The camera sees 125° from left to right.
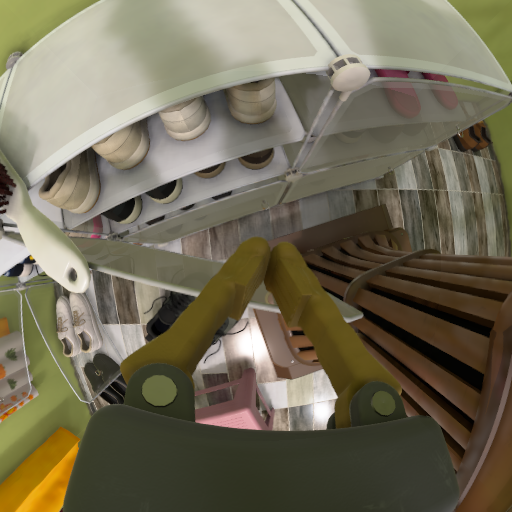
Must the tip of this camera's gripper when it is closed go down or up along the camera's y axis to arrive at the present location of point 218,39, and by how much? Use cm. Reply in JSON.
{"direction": "up", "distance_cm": 20.5}

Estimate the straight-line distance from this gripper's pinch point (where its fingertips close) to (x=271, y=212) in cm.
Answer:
70.3

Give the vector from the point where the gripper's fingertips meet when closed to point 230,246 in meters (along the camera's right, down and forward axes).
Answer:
(-0.095, -0.036, 0.685)

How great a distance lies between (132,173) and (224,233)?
516 mm

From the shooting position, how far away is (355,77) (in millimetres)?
150

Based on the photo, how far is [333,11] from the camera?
15.2cm

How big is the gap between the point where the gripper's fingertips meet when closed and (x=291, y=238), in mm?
569

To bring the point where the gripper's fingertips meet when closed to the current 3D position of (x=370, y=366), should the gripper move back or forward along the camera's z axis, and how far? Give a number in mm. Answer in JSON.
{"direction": "back", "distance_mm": 66}

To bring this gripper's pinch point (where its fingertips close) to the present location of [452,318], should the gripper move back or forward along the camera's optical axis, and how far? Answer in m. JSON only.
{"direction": "forward", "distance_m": 0.025}

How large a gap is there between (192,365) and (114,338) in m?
0.99

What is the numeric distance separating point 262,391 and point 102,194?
871 millimetres

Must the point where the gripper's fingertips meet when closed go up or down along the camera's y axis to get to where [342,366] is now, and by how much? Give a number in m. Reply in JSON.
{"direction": "down", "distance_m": 0.038}

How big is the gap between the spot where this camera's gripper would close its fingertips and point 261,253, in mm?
19

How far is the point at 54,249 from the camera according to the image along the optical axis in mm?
135

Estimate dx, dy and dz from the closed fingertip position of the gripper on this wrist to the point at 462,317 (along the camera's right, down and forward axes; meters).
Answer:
(0.166, 0.049, 0.003)

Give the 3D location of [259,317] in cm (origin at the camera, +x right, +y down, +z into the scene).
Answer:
(1.0, 16.9, 63.2)

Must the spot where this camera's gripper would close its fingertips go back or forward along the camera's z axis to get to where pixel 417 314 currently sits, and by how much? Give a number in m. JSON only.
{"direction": "forward", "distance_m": 0.045}

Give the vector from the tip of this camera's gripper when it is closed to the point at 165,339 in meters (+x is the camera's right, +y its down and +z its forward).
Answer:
(-0.034, 0.023, -0.070)

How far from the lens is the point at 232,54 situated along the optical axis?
15.3 cm

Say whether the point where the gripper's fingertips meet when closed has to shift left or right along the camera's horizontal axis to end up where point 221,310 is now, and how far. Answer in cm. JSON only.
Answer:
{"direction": "left", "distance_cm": 1.9}
